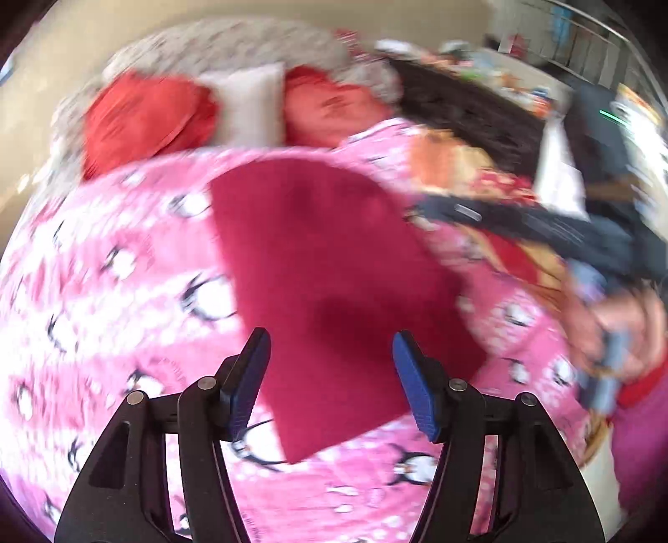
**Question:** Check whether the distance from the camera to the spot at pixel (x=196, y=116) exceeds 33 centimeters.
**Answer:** Yes

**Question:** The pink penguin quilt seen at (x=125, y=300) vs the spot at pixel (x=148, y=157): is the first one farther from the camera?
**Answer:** No

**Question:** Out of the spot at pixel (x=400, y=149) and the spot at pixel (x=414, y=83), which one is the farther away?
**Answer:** Probably the spot at pixel (x=414, y=83).

